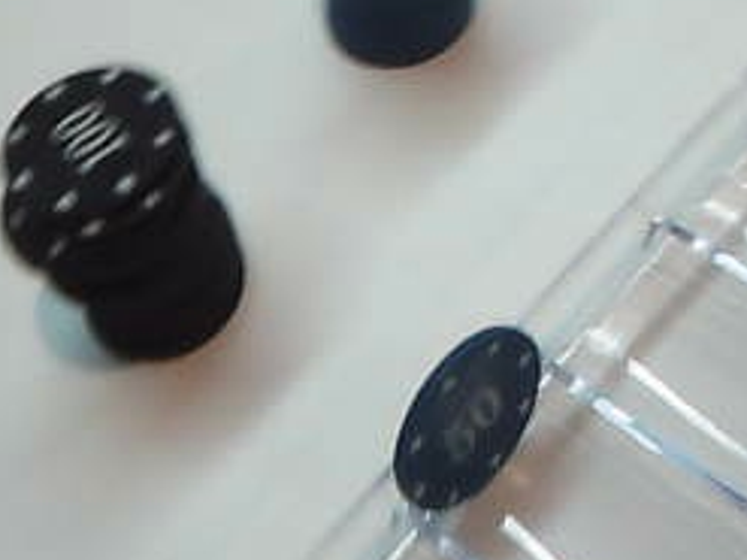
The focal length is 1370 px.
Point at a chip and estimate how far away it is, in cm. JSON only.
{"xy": [470, 419], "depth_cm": 25.7}
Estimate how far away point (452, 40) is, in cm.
34.2
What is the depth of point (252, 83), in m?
0.351
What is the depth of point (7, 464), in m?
0.299
